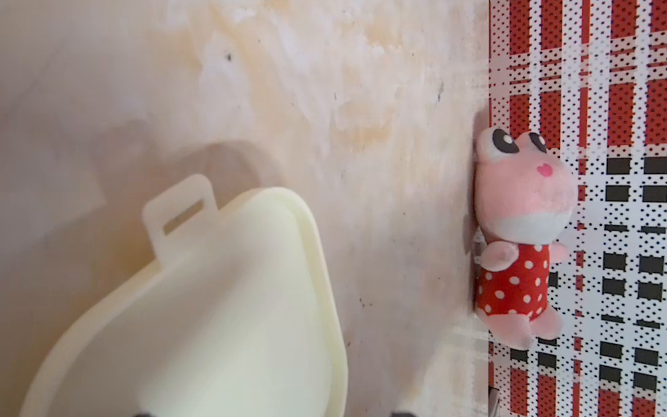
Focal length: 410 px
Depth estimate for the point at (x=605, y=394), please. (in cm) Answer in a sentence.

Along the camera's viewing axis, the point at (x=605, y=394) is 59.7 cm out.

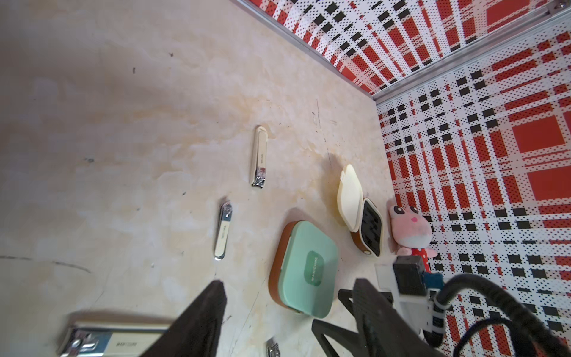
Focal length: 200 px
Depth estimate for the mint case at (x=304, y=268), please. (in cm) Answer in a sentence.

Along the camera's viewing axis, the mint case at (x=304, y=268) is 27.9 cm out.

